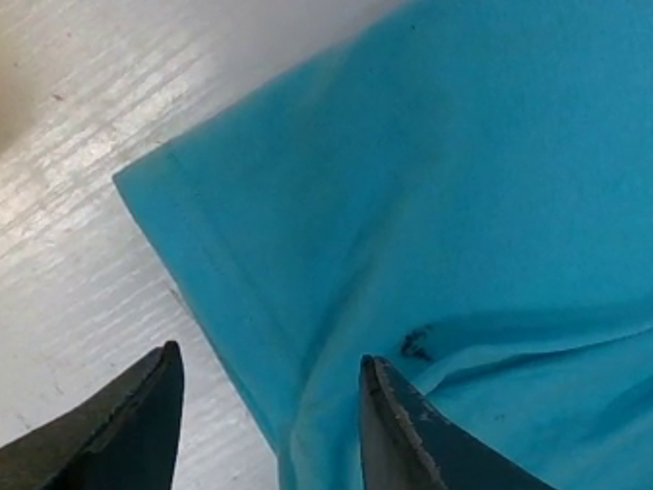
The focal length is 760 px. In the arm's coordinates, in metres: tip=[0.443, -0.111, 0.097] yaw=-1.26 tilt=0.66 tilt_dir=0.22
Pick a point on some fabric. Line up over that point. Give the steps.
Fabric: pixel (605, 186)
Spot straight below the gripper: (265, 280)
Error right in the picture ≈ 0.101 m
Error up in the picture ≈ 0.027 m
Picture right, in the arm's axes = (cos(yaw), sin(yaw)) = (cos(-1.26), sin(-1.26)) = (0.306, -0.952)
Picture up, in the arm's axes = (-sin(yaw), cos(yaw)) = (0.952, 0.306)
Move = error right · picture right + error up · picture up = 0.101 · (0.306, -0.952) + 0.027 · (0.952, 0.306) = (0.057, -0.088) m
New position = tip + move = (0.443, -0.111) + (0.057, -0.088) = (0.500, -0.199) m
Distance to move = √(0.057² + (-0.088)²) = 0.105 m
Lined up to begin with (within 0.02 m)? 0.105 ≥ 0.02, so no
